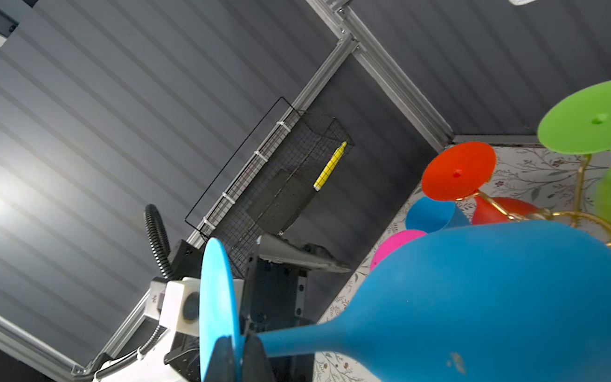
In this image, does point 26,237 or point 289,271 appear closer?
point 289,271

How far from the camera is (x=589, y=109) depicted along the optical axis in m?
0.323

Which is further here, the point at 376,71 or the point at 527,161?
the point at 376,71

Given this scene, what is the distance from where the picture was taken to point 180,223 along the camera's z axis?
0.716 m

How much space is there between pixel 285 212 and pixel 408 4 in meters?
0.465

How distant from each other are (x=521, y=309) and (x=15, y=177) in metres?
0.811

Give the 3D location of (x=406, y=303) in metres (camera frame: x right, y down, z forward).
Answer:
(0.034, 0.037, 0.124)

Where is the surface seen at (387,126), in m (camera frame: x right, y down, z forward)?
(0.210, -0.167, 0.914)

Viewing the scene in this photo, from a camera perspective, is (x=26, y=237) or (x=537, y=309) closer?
(x=537, y=309)

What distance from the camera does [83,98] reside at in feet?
1.925

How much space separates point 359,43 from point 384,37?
57 mm

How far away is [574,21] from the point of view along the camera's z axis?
0.541 meters

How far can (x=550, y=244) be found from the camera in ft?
0.437

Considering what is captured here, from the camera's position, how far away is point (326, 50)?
80.6 cm

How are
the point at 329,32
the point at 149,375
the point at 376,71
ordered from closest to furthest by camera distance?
1. the point at 149,375
2. the point at 329,32
3. the point at 376,71

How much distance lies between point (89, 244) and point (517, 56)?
0.925 meters

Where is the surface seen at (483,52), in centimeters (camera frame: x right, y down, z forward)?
(32.8, -25.0, 67.4)

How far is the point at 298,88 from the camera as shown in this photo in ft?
2.591

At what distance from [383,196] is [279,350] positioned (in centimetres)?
85.2

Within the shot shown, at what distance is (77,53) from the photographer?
1.867 feet

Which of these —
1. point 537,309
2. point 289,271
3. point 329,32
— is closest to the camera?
point 537,309

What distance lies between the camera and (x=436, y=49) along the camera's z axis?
0.735 meters

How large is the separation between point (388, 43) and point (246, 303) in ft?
2.375
